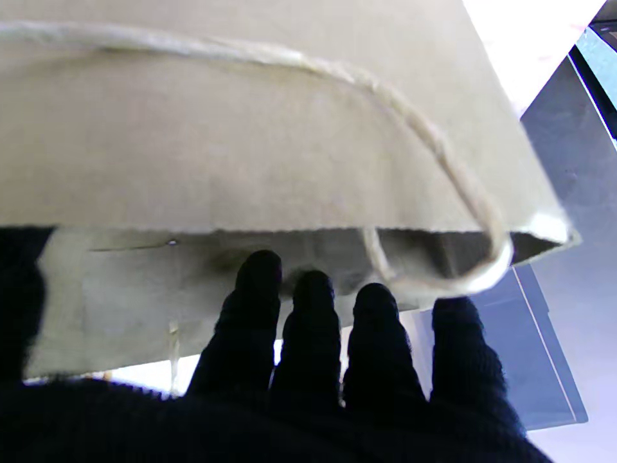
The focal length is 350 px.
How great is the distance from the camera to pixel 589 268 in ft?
1.704

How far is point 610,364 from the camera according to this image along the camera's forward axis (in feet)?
1.585

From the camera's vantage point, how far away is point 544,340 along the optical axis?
0.512m

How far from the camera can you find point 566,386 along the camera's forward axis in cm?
49.0

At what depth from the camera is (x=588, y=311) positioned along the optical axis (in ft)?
1.663

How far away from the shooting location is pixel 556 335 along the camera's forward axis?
50.9 cm

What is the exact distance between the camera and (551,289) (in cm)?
52.6

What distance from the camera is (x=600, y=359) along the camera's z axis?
48.8cm

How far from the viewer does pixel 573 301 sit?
513 mm
